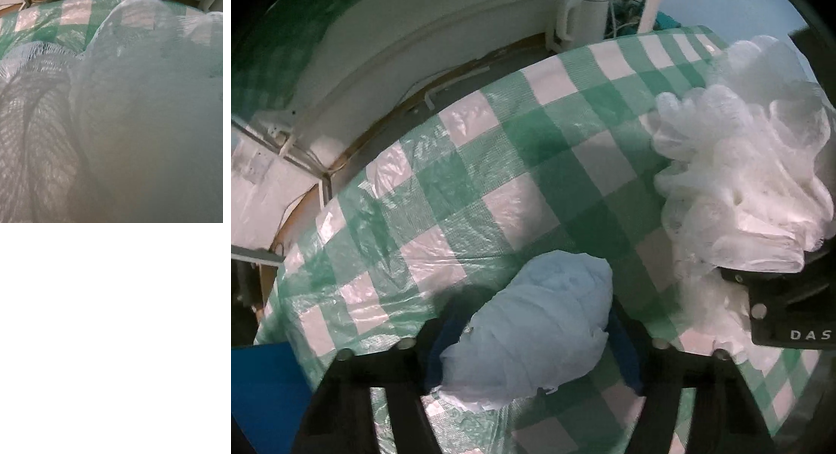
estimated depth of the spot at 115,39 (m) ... 0.137
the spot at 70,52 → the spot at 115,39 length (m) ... 0.046
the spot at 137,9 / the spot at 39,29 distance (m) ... 0.111
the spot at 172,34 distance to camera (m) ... 0.135
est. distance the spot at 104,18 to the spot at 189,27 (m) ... 0.093
